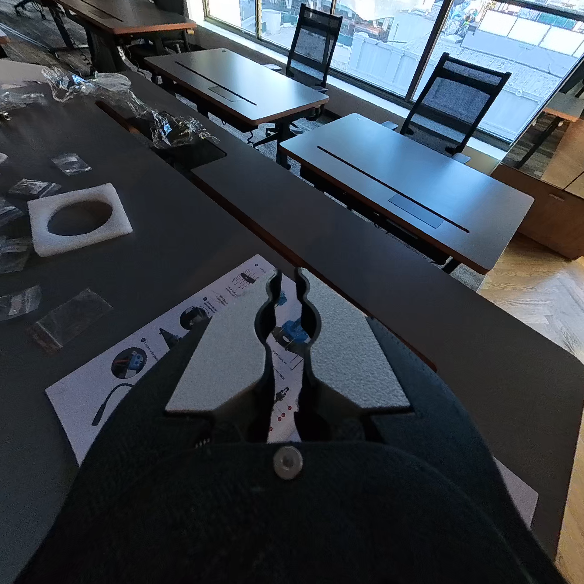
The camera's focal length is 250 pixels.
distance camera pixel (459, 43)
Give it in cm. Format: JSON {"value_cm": 225.5}
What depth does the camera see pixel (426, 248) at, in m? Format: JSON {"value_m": 1.152}
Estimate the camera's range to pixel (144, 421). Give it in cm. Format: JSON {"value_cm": 6.1}
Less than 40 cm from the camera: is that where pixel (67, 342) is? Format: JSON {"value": true}
